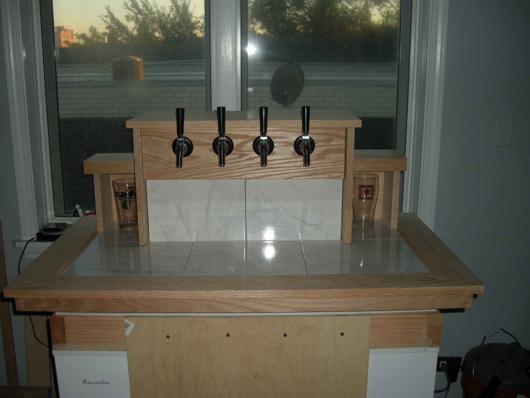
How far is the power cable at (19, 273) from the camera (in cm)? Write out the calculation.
Edge pixels: (29, 238), (42, 345)
True span ≈ 35.3 cm
Span in the image = √((42 − 29)² + (345 − 238)²) = 108 px
Focal length ≈ 570 px
Distance from the camera = focal length × true span / span in the image = 570 × 35.3 / 108 = 186.3 cm
